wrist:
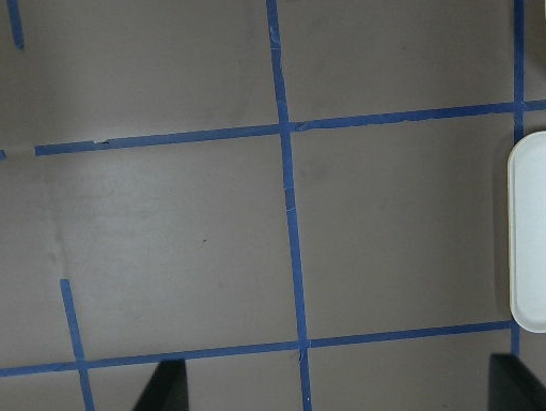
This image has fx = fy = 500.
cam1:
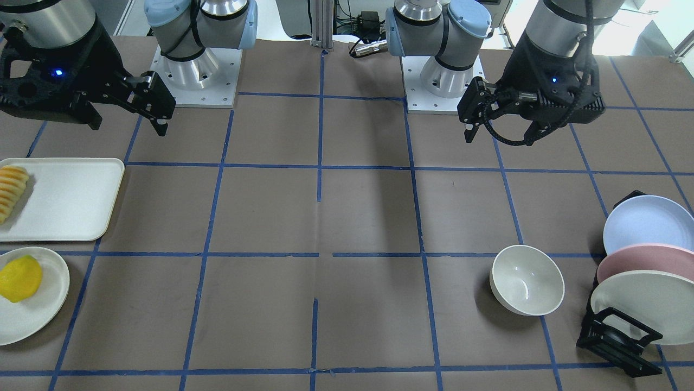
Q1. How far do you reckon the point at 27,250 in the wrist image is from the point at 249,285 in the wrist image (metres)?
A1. 0.234 m

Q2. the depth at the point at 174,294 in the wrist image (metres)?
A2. 0.541 m

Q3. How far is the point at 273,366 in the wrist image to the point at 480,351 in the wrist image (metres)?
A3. 0.232 m

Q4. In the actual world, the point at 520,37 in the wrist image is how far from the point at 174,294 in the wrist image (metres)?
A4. 0.437 m

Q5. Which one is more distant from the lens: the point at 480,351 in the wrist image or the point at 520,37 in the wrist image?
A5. The point at 480,351 in the wrist image

